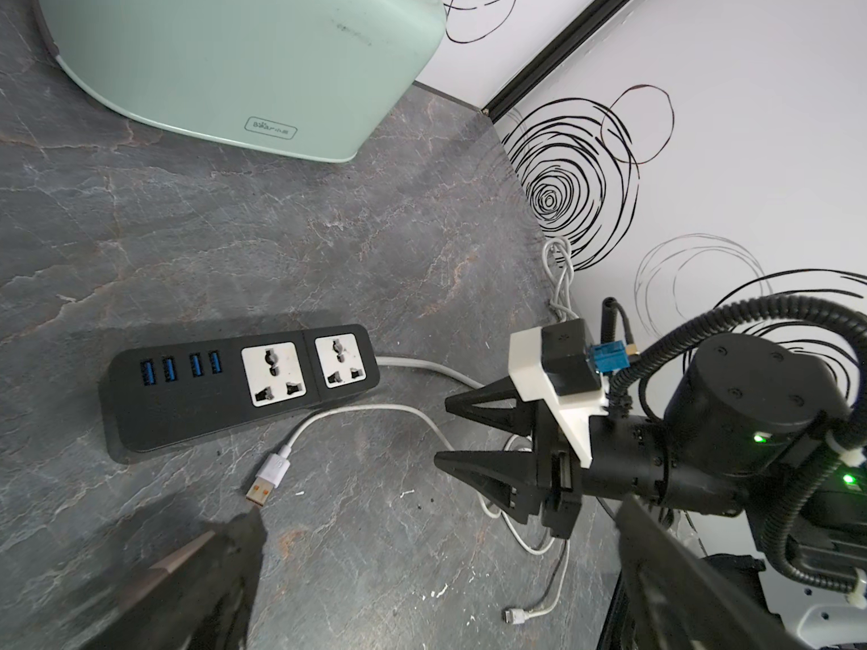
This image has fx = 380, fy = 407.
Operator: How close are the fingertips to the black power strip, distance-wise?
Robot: 6.6 inches
